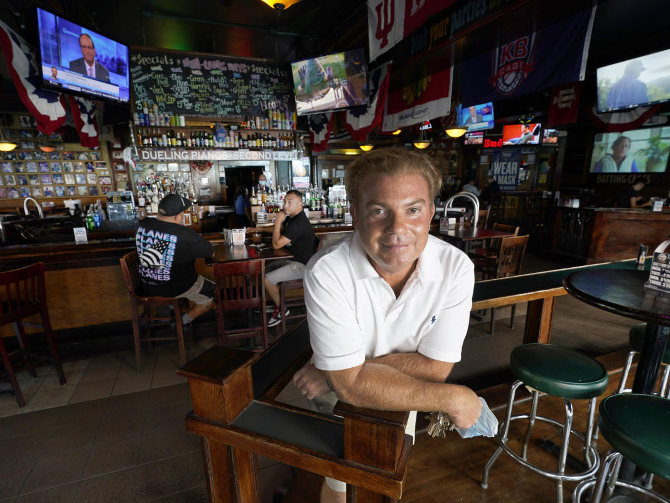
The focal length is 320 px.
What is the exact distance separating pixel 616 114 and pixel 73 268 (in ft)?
29.1

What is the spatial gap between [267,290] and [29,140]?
896 centimetres

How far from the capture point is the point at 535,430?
2240 mm

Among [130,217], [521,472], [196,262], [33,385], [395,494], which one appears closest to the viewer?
[395,494]

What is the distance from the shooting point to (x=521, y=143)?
444 inches

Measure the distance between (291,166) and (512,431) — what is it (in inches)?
334

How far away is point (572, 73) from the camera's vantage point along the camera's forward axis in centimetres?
332

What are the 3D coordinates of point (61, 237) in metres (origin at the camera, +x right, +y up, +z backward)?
(-3.96, 0.20, -4.61)

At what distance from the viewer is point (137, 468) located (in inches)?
82.1

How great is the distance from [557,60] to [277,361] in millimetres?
4159

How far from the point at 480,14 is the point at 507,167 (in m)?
10.1

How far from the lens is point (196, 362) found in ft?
3.15

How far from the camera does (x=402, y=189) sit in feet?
3.70

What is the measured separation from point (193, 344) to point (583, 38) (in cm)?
518

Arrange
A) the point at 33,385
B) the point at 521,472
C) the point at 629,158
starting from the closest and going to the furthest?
1. the point at 521,472
2. the point at 33,385
3. the point at 629,158

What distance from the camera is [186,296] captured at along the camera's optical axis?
319 cm

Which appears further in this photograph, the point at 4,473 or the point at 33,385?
the point at 33,385

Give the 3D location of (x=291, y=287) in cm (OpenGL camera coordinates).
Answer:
(-49, -40, -358)

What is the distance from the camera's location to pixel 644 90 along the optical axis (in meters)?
4.92

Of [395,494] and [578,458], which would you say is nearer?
[395,494]

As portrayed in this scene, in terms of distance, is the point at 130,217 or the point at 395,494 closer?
the point at 395,494

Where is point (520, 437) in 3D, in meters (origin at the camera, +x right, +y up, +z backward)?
(1.25, -1.25, -2.18)

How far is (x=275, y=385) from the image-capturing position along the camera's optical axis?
3.57 ft
